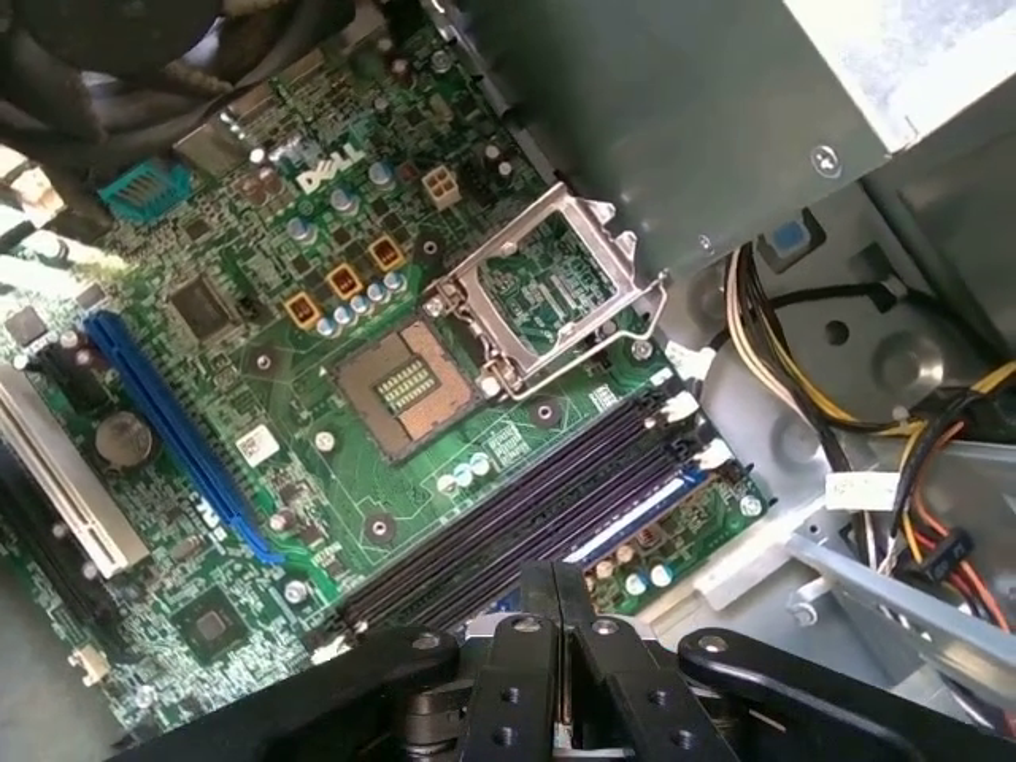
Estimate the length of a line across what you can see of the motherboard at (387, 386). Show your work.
Real size ≈ 24.7 cm
Opposite edges: (47, 614), (611, 238)
Size in the image = sqrt((611 - 47)^2 + (614 - 238)^2) = 678 px
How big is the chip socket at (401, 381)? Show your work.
Real size ≈ 4.0 cm
Opposite edges: (376, 344), (437, 433)
Size in the image = sqrt((437 - 376)^2 + (433 - 344)^2) = 108 px
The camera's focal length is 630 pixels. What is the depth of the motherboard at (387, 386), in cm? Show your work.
Depth = focal length * real size / size in the image = 630 * 24.7 / 678 = 23.0 cm
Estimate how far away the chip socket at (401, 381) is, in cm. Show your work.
Depth = focal length * real size / size in the image = 630 * 4.0 / 108 = 23.3 cm
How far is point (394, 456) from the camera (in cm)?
23.1
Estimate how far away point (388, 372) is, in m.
0.232
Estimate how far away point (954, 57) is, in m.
0.095
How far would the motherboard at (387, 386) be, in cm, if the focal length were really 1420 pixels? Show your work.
Depth = focal length * real size / size in the image = 1420 * 24.7 / 678 = 51.7 cm
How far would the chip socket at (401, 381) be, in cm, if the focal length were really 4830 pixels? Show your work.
Depth = focal length * real size / size in the image = 4830 * 4.0 / 108 = 178.9 cm
